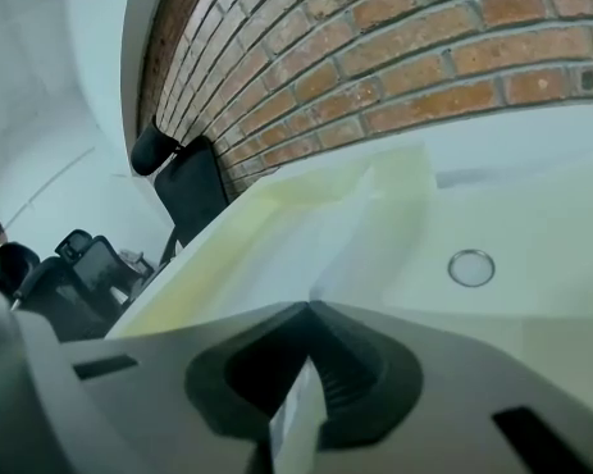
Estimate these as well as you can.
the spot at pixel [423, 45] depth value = 167 millimeters.
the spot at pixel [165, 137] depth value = 617 millimeters.
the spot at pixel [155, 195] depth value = 2504 millimeters.
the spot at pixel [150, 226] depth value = 2540 millimeters.
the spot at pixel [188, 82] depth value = 503 millimeters.
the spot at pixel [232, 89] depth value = 434 millimeters.
